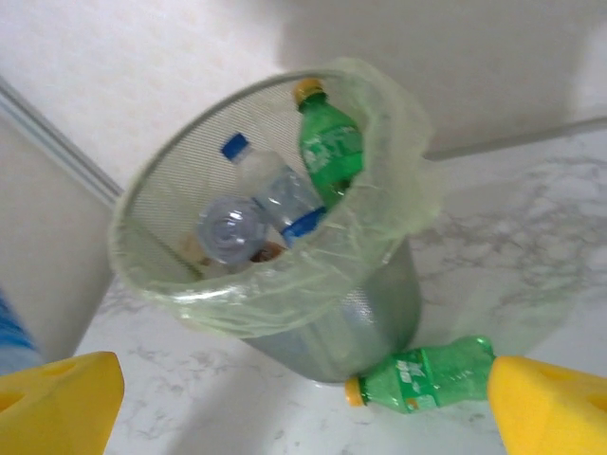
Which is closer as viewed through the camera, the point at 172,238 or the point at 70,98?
the point at 172,238

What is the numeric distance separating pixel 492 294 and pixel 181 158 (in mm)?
398

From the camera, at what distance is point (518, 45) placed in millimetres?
490

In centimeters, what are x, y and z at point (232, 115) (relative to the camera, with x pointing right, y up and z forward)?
(-8.0, 13.1, 42.1)

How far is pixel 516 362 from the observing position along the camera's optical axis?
0.085 meters

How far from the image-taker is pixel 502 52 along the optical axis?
501 mm

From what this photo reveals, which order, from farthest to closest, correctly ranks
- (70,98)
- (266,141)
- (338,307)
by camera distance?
1. (70,98)
2. (266,141)
3. (338,307)

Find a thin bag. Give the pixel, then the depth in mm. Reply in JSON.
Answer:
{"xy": [285, 289], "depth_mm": 240}

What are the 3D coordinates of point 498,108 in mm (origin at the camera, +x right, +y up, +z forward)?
(299, 187, 568)

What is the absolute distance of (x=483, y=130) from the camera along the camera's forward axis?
603 mm

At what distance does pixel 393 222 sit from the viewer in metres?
0.252

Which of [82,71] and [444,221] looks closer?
[444,221]

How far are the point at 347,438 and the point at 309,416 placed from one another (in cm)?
5.4

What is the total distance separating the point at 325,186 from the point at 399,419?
272 mm

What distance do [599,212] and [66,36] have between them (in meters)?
0.803

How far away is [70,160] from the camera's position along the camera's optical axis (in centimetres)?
79.8

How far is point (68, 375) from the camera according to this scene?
76 mm

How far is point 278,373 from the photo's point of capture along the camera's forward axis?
1.646ft
